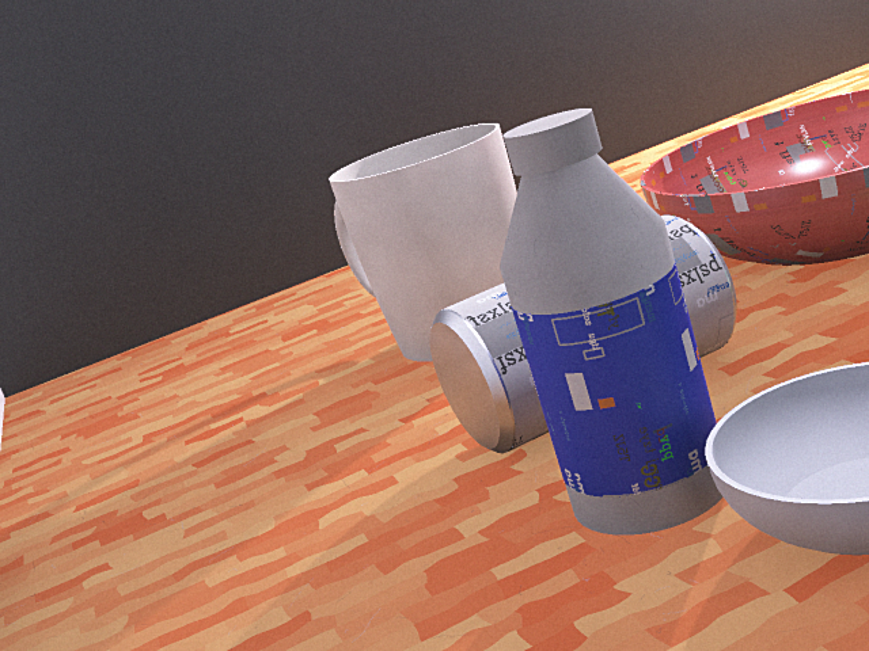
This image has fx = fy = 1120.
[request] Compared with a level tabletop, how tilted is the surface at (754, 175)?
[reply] 48 deg
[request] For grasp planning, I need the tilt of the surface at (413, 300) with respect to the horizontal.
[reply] 85 deg
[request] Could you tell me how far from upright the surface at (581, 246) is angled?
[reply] 29 deg
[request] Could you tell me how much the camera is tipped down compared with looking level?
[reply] 16 deg
